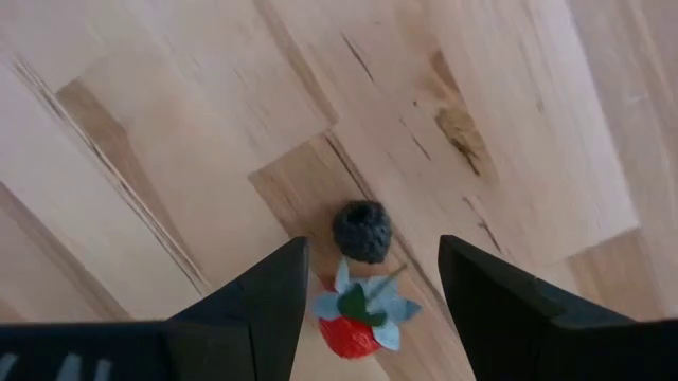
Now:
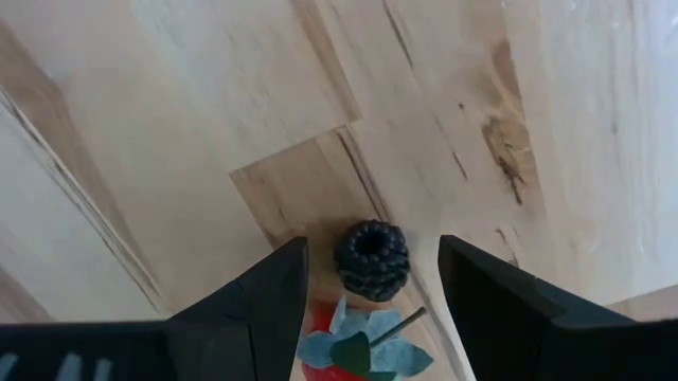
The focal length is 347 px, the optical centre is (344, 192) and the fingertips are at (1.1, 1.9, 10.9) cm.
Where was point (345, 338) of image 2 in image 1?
[348, 292]
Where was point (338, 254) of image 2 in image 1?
[335, 228]
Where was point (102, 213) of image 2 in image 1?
[156, 218]
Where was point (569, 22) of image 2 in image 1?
[484, 31]
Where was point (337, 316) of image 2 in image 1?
[340, 279]
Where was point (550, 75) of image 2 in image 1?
[478, 71]
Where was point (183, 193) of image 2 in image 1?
[214, 195]
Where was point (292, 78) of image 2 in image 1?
[286, 99]
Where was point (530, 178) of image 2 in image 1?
[481, 153]
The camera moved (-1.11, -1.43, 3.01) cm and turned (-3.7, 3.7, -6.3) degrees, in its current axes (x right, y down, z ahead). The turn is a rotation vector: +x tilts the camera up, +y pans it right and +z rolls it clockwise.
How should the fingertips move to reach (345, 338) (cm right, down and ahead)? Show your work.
In image 1: (348, 292)
Lens distortion: small
Without the rotation = (348, 292) rotated by (3.7, -3.7, 6.3) degrees = (316, 267)
Disparity in y = 267 - 338 = -71 px
Pixels from centre = 267 - 192 = 75 px
Depth = (focal length × move down - pixels from centre × move ahead) / disparity = (347 × (-1.43) - 75 × 3.01) / (-71) = (-496.21 - 225.75) / (-71) = -721.96 / (-71) = 10.2 cm
Right of the camera = (x - centre x) × depth / focal length = (345 - 344) × 10.2 / 347 = 0.0 cm
Down from the camera = (y - centre y) × depth / focal length = (338 - 192) × 10.2 / 347 = 4.3 cm
From the fingertips = (right, down, depth) - fingertips = (0.0, 4.3, 10.2) - (1.1, 1.9, 10.9) = (-1.1, 2.4, -0.7) cm
Between the fingers? no
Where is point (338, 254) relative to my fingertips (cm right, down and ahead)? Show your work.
In image 1: (335, 228)
Lens distortion: small
Without the rotation = (335, 228) rotated by (3.7, -3.7, 6.3) degrees = (310, 203)
Disparity in y = 203 - 254 = -51 px
Pixels from centre = 203 - 192 = 11 px
Depth = (focal length × move down - pixels from centre × move ahead) / disparity = (347 × (-1.43) - 11 × 3.01) / (-51) = (-496.21 - 33.11) / (-51) = -529.32 / (-51) = 10.4 cm
Right of the camera = (x - centre x) × depth / focal length = (338 - 344) × 10.4 / 347 = -0.2 cm
Down from the camera = (y - centre y) × depth / focal length = (254 - 192) × 10.4 / 347 = 1.9 cm
From the fingertips = (right, down, depth) - fingertips = (-0.2, 1.9, 10.4) - (1.1, 1.9, 10.9) = (-1.3, 0.0, -0.5) cm
Between the fingers? yes
